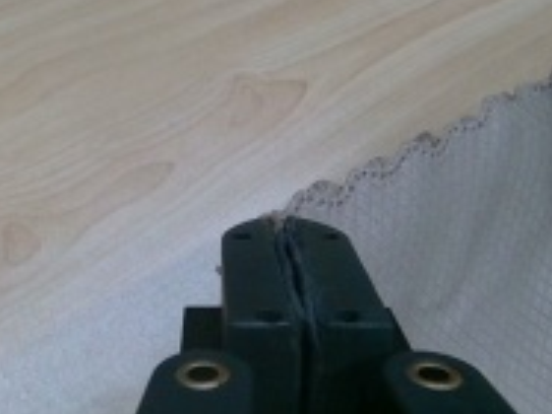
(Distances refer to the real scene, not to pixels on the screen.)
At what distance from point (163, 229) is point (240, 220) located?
2.6 cm

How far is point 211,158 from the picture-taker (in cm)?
22.7

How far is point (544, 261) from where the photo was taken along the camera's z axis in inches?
6.39

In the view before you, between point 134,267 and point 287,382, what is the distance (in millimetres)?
127

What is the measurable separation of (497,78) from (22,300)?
0.210m

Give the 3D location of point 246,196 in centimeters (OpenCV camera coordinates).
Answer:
(-1.1, -0.3, 22.1)

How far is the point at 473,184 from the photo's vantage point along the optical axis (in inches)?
5.60

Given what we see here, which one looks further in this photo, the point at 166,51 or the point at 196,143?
the point at 166,51

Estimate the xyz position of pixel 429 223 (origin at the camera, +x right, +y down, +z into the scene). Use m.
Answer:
(0.031, 0.004, 0.135)

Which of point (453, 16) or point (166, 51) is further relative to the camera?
point (453, 16)

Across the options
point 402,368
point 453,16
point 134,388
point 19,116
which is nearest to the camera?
point 402,368

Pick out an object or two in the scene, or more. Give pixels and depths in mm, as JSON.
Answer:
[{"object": "cloth", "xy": [535, 252], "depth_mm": 160}]

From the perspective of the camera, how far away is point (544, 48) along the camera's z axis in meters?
0.298

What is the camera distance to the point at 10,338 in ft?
0.577

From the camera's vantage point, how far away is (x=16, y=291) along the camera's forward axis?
0.605ft

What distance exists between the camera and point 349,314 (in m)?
0.079

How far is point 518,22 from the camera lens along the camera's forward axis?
1.003 feet

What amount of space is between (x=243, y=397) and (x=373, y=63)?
0.224 m
